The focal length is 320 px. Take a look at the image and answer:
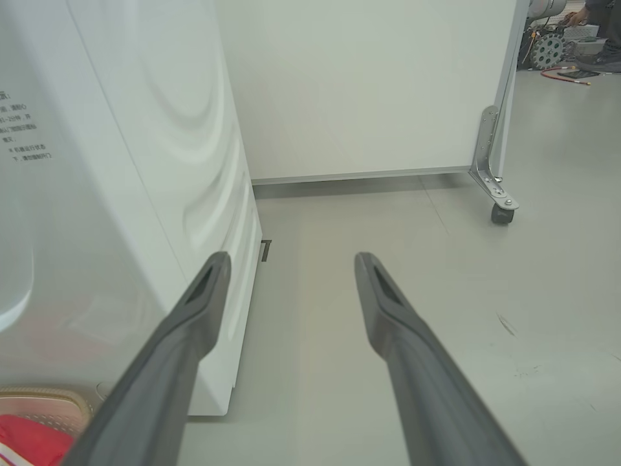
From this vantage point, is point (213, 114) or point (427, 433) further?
point (213, 114)

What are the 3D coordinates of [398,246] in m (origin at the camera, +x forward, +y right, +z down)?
(0.770, 0.203, 0.032)

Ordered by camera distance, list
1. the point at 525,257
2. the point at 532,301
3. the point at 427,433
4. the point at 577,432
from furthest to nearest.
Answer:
1. the point at 525,257
2. the point at 532,301
3. the point at 577,432
4. the point at 427,433

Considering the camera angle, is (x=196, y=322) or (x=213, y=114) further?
(x=213, y=114)

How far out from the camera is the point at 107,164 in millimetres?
225

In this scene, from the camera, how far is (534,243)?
74.4cm

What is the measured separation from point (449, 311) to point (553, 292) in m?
0.206

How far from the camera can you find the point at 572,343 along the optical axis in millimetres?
532

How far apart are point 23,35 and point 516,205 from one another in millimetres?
871

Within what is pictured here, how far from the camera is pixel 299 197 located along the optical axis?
0.997 m

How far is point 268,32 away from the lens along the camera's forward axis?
69.8 centimetres

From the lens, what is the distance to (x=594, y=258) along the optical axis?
2.258 feet

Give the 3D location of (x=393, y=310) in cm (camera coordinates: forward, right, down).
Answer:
(8.7, 2.2, 2.1)

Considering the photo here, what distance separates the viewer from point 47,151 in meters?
0.197

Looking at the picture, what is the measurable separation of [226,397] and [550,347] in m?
0.525

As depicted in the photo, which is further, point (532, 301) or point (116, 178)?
point (532, 301)

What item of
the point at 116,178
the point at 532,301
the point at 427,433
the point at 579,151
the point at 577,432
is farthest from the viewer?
the point at 579,151

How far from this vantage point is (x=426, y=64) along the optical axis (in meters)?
0.748

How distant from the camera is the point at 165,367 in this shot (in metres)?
0.063

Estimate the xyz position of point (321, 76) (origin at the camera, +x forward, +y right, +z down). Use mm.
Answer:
(750, 22, -354)

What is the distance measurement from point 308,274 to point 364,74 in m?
0.465

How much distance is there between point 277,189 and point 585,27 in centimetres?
273.3

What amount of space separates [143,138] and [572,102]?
76.17 inches
